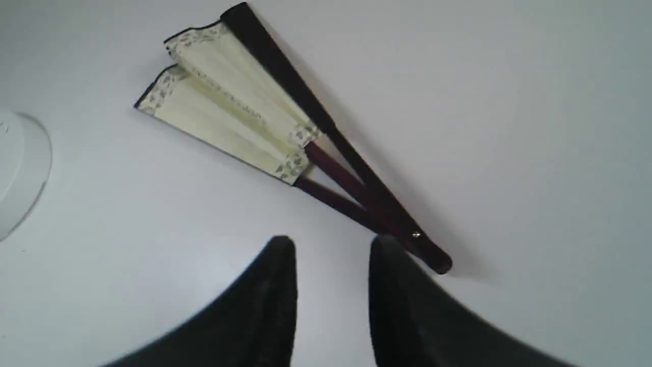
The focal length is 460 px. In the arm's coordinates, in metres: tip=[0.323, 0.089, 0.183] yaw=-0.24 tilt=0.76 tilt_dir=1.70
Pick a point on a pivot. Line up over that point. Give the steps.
Pivot: pixel (415, 235)
Where the gripper would land: (428, 310)
Offset right in the image ≈ -0.004 m
Offset up in the image ≈ 0.044 m
Image right, in the arm's axes = (cos(yaw), sin(yaw)) = (cos(-0.24), sin(-0.24)) = (0.971, -0.238)
Image up, in the arm's axes = (-sin(yaw), cos(yaw)) = (0.238, 0.971)
Move = offset right × image right + offset up × image up = -0.004 × (0.971, -0.238) + 0.044 × (0.238, 0.971) = (0.007, 0.044) m
Goal = tip + move = (0.323, 0.089) + (0.007, 0.044) = (0.330, 0.133) m
Distance to move = √(0.007² + 0.044²) = 0.045 m
Lined up before moving (within 0.02 m)? 0.045 ≥ 0.02, so no
